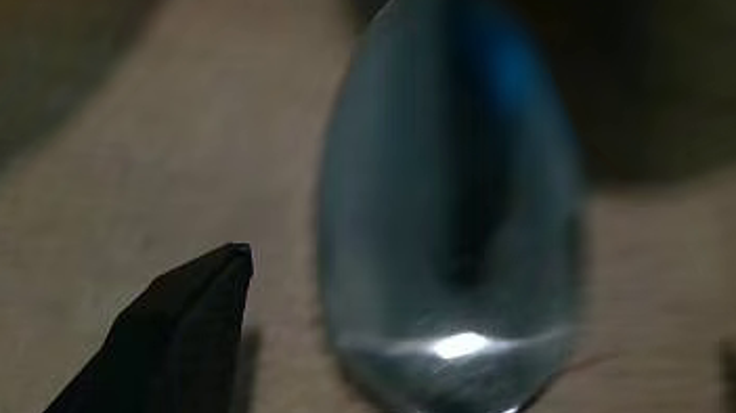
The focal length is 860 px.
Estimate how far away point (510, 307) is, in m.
0.11
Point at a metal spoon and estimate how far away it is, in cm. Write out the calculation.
Pixel: (458, 198)
Edges: (323, 324), (575, 329)
Size in the image = sqrt((575 - 323)^2 + (329 - 324)^2) = 252 px
Actual size: about 3.3 cm
Depth = focal length * actual size / size in the image = 860 * 3.3 / 252 = 11.3 cm
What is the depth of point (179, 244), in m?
0.12
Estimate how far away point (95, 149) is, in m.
0.12
